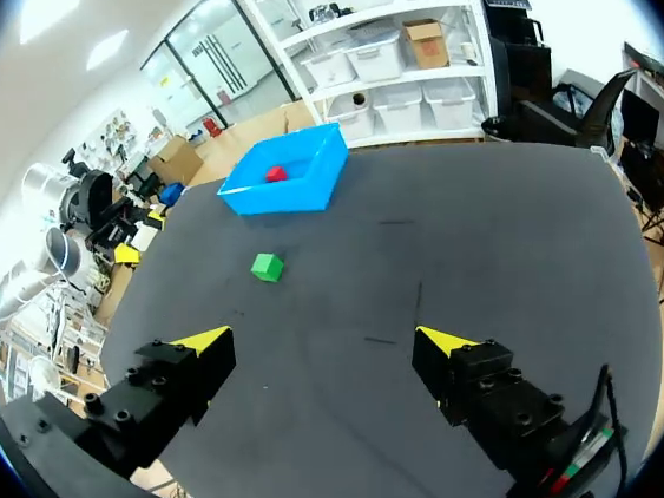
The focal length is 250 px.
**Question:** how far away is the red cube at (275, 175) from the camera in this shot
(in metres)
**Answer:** 0.473 m.

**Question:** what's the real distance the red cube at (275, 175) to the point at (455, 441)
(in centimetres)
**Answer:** About 50.7 cm, straight-line.

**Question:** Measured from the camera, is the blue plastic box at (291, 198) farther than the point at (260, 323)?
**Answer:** Yes

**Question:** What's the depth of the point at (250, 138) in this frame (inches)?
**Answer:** Looks like 105.9 in.

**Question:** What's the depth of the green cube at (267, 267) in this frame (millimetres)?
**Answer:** Its depth is about 340 mm.

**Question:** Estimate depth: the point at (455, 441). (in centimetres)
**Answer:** The point at (455, 441) sits about 15.6 cm away.

